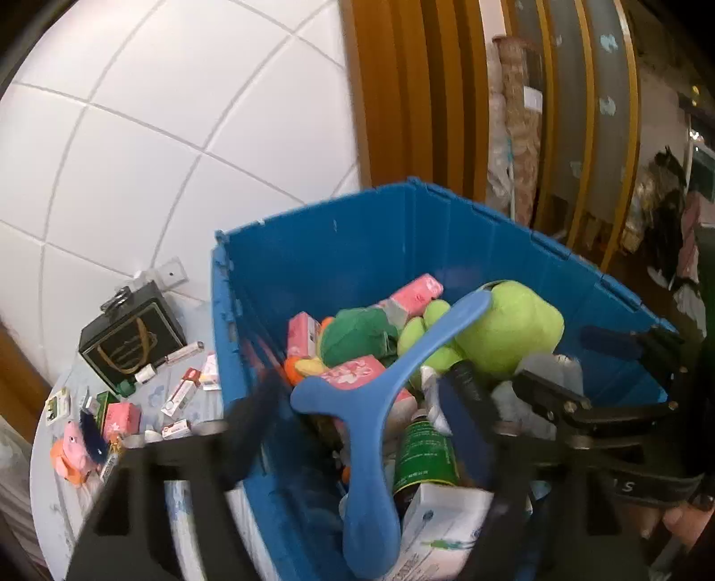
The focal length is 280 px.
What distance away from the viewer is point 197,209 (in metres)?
0.645

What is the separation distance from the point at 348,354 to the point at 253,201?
1.906 ft

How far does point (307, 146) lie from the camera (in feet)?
2.297

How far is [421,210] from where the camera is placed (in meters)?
0.522

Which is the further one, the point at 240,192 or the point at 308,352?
the point at 240,192

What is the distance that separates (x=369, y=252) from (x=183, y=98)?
2.111 feet

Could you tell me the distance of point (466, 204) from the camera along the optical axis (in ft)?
1.341

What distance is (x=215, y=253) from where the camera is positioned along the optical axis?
364mm

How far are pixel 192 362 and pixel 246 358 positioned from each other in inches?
20.08

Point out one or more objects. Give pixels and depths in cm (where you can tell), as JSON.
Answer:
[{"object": "pink pig toy", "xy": [72, 452]}, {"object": "blue boomerang", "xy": [371, 447], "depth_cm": 18.1}, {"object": "blue bin", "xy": [358, 242], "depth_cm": 55.4}, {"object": "white table", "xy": [58, 492]}]

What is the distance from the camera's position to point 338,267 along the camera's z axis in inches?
22.17

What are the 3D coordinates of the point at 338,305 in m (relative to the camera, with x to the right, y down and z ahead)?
(-0.038, 0.008, 0.611)

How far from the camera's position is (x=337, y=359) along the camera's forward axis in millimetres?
367

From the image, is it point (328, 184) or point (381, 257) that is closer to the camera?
point (381, 257)

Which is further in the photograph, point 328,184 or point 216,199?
point 328,184

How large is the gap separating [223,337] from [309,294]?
0.336 m

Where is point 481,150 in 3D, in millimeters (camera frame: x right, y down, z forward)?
(446, -540, 800)

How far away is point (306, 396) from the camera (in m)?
0.315
